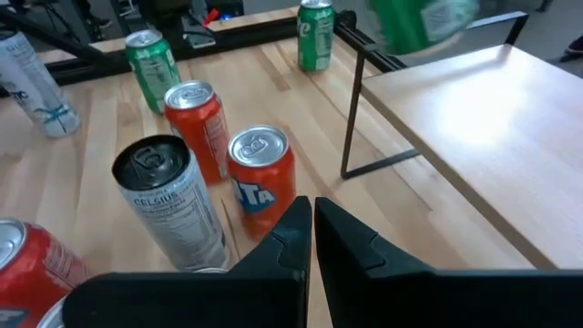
Question: What move in the plane normal to the approach direction makes the tool tip face the red can located at (43, 270) head-on?
Answer: left: 19 centimetres; down: 9 centimetres

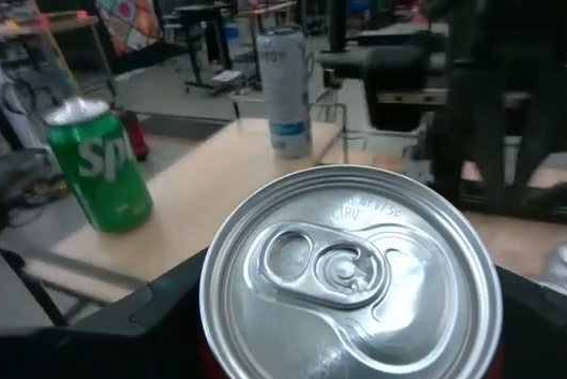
Question: What move in the plane normal to the approach direction makes the tool tip face the white-and-blue can located at (281, 43) head-on?
Answer: left: 3 centimetres; up: 8 centimetres

